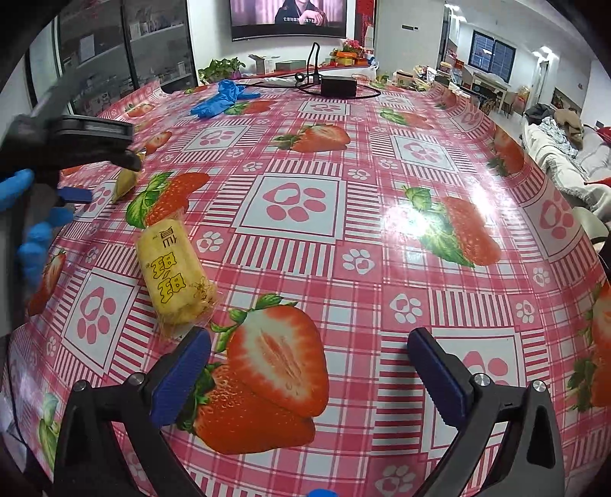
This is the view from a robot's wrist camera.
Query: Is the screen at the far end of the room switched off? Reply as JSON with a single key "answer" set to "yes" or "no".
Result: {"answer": "no"}
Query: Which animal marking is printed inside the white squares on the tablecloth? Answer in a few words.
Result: Pink paw prints
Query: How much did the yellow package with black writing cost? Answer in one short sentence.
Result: I can't tell its price from the photo.
Query: whats closer to the camera the yellow wrapper at (126, 181) or the black power brick at (337, 84)
Result: The yellow wrapper is closer.
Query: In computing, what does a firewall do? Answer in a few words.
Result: Filters network traffic
